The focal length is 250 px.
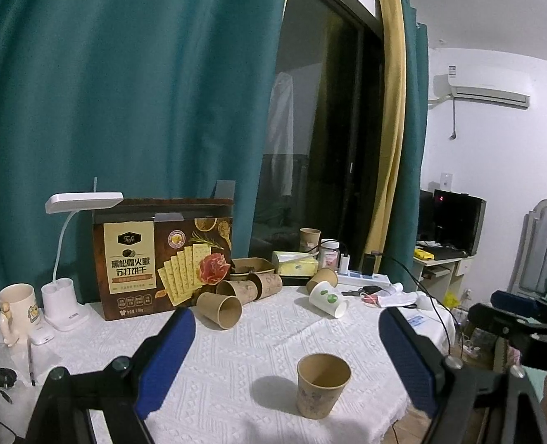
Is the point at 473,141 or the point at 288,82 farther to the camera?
the point at 473,141

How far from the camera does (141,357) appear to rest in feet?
0.240

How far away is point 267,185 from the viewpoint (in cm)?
163.2

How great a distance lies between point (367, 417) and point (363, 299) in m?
0.423

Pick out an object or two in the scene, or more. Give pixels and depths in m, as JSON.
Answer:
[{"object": "cracker box", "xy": [165, 259], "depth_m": 0.518}, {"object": "white cup", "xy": [328, 299], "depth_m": 0.581}, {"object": "brown paper cup", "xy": [322, 388], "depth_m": 0.254}]

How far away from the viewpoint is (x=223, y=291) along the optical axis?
0.592m

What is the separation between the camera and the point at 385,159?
114.5 centimetres

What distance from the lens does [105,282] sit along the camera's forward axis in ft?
1.429

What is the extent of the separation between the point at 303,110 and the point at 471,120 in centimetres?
155.8

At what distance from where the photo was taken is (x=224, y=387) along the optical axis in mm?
334

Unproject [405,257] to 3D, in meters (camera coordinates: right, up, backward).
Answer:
(0.695, -0.182, -1.196)

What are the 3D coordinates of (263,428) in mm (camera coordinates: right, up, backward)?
(-17, -277, -258)

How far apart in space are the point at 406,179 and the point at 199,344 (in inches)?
47.23

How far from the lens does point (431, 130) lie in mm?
1937

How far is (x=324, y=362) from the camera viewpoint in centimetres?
31.9

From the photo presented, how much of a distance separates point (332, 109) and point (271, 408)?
149.1 centimetres

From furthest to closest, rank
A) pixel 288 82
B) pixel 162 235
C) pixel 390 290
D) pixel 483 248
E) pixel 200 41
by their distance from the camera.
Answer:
pixel 483 248 → pixel 288 82 → pixel 390 290 → pixel 200 41 → pixel 162 235

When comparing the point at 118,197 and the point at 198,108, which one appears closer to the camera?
the point at 118,197
